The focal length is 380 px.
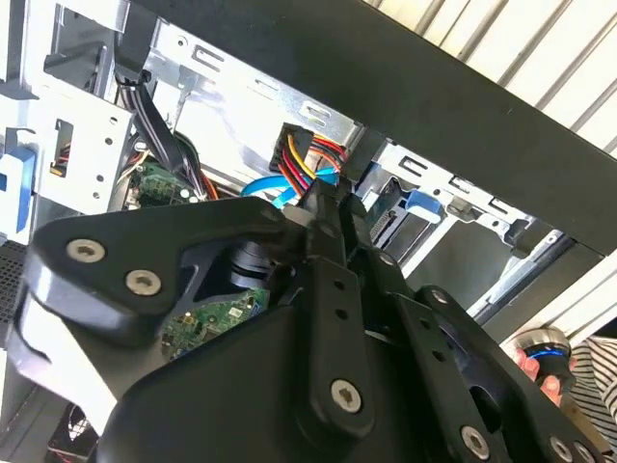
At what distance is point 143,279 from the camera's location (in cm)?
7.3

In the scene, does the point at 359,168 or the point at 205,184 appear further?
the point at 205,184

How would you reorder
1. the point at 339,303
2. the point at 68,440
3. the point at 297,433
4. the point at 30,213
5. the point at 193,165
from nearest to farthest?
1. the point at 297,433
2. the point at 339,303
3. the point at 30,213
4. the point at 193,165
5. the point at 68,440

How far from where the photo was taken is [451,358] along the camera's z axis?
8.9 centimetres

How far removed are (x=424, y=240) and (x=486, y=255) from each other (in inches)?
2.18

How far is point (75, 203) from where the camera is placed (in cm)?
18.2

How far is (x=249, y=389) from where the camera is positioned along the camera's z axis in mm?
67

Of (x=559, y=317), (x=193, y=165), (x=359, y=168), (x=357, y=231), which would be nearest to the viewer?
(x=357, y=231)

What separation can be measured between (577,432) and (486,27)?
28.8cm

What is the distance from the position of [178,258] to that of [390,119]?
0.323ft

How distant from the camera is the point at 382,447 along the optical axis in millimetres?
68

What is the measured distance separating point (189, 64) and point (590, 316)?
49.8 cm

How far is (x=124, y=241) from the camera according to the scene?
0.079m

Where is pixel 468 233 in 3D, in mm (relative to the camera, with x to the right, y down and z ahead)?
(113, 4, 268)

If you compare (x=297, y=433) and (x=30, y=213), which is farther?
(x=30, y=213)

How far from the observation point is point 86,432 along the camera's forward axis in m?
0.355

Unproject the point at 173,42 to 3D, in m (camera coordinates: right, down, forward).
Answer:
(-0.048, -0.067, 0.137)

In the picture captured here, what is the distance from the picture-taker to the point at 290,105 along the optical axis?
147mm

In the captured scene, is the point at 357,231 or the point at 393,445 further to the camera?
the point at 357,231

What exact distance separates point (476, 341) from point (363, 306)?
0.033 m

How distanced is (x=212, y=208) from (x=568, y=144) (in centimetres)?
13.7

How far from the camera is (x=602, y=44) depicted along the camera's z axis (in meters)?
0.288

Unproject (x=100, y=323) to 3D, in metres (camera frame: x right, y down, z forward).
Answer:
(-0.037, 0.017, 0.067)
